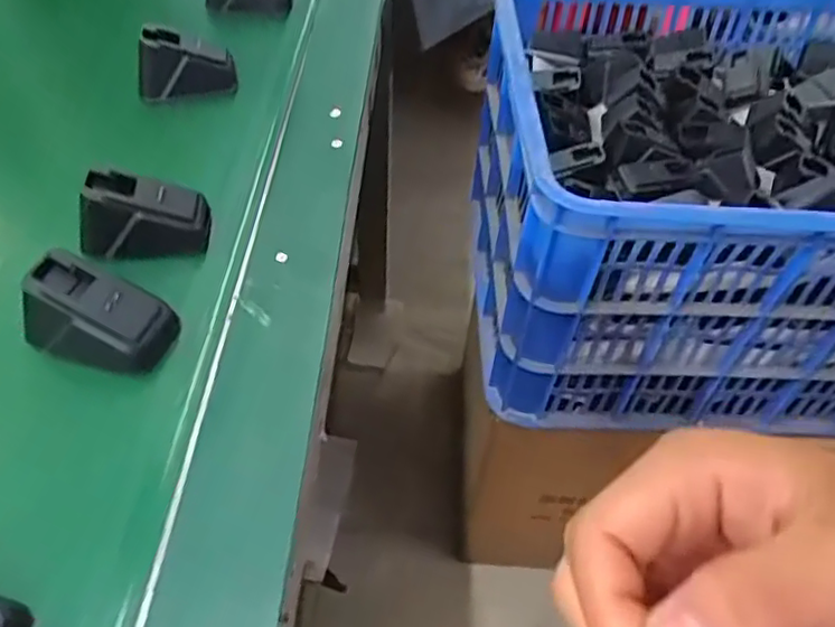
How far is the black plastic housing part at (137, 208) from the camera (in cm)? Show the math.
Opposite edges: (79, 214), (211, 214)
True size ≈ 7.4 cm
Size in pixels = 211 - 79 = 132 px
Focal length ≈ 680 px
Distance = focal length × true size / size in pixels = 680 × 7.4 / 132 = 38.1 cm
